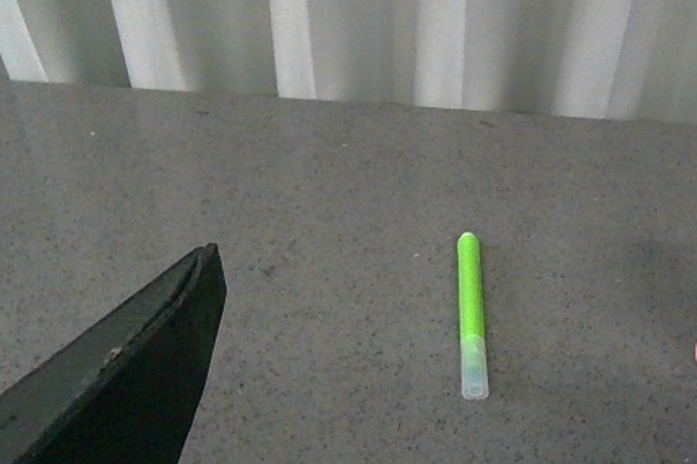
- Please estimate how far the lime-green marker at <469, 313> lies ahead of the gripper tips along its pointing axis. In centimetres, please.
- Approx. 22.9 cm.
